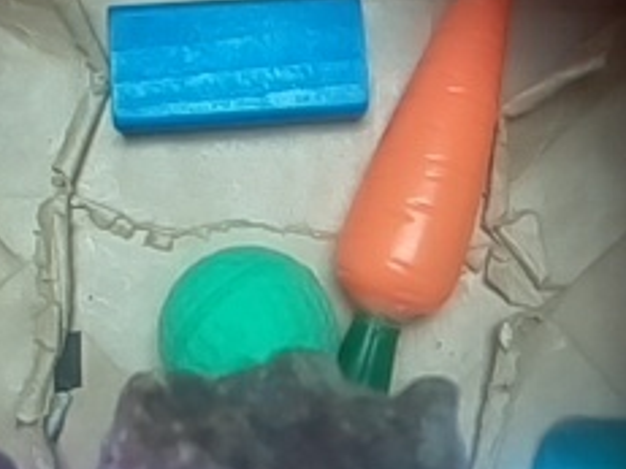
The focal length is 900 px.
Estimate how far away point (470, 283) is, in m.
0.220
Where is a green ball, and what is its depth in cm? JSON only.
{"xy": [239, 318], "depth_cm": 19.6}
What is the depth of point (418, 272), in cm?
19.8
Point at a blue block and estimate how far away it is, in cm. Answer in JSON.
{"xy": [234, 60], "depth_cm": 21.4}
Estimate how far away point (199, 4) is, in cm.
21.5
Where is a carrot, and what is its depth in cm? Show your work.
Location: (429, 166)
Edges: (380, 143), (488, 186)
Span in pixels = √((488 − 380)² + (186 − 143)²) = 116 px
Real span ≈ 2.7 cm
Distance = focal length × real span ÷ span in pixels = 900 × 2.7 ÷ 116 = 20.9 cm
